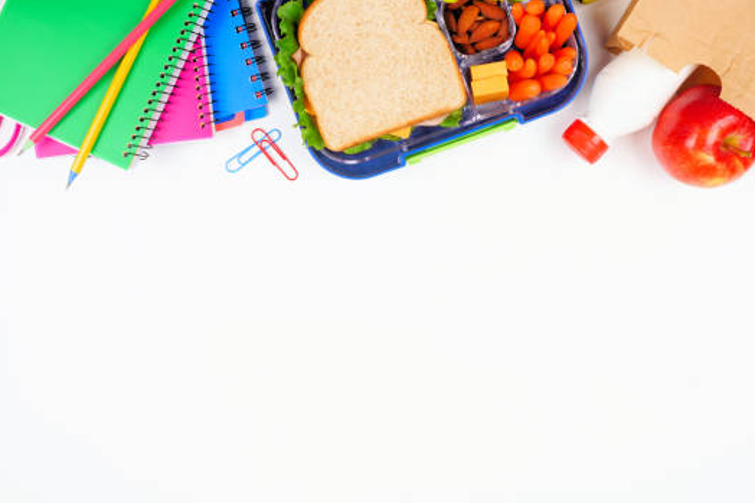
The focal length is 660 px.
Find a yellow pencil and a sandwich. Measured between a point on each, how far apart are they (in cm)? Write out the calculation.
Yellow pencil: at (123, 74), depth: about 47.6 cm
Sandwich: at (366, 64), depth: about 45.9 cm
Difference across the image: about 17.7 cm
Depth difference = 47.6 - 45.9 = 1.7 cm
Total distance = sqrt(difference across the image^2 + depth difference^2) = sqrt(17.7^2 + 1.7^2) = 17.8 cm
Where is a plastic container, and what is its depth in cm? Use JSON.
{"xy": [623, 103], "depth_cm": 45.3}
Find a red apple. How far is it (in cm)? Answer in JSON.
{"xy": [705, 139], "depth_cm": 45.0}
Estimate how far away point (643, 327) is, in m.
0.520
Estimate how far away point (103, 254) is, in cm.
51.8
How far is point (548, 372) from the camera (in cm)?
52.0
